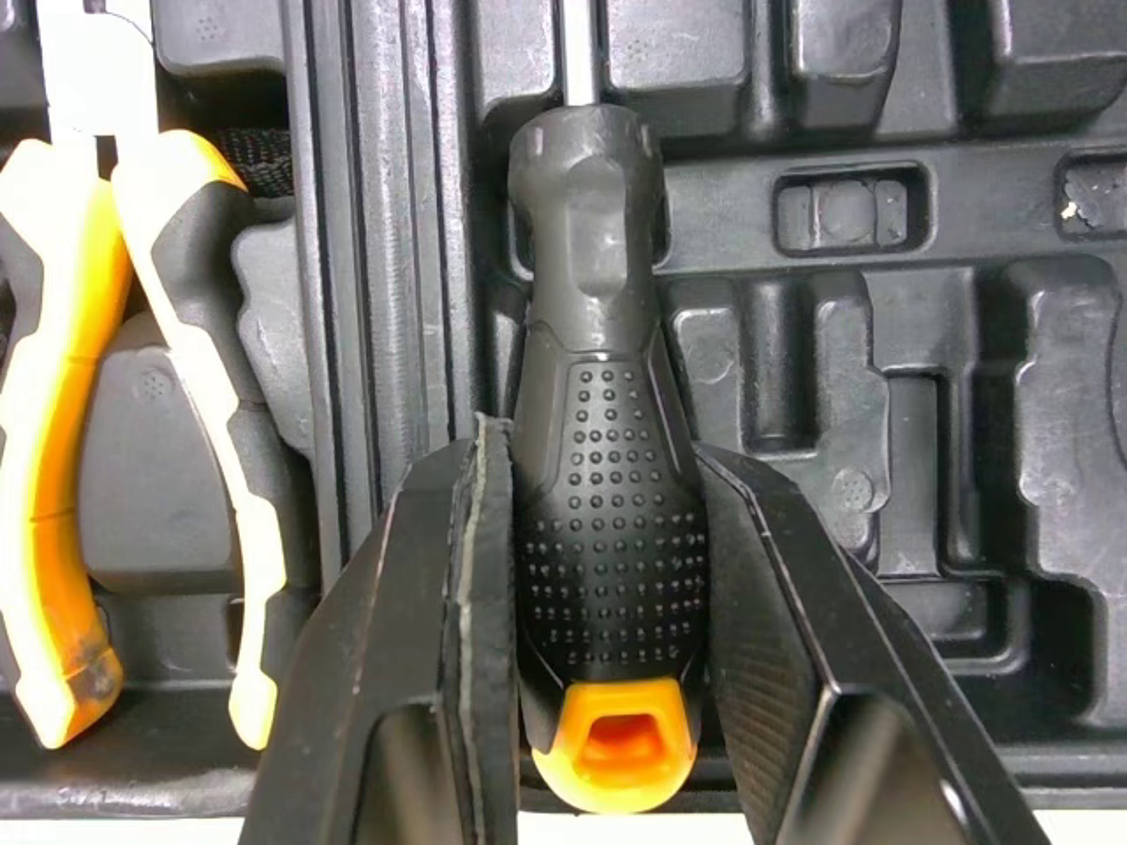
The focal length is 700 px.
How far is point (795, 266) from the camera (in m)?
0.12
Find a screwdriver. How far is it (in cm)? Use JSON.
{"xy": [611, 529], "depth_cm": 8.0}
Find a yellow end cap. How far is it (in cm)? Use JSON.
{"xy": [624, 752], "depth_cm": 8.2}
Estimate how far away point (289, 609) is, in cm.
11.3
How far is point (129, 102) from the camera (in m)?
0.11
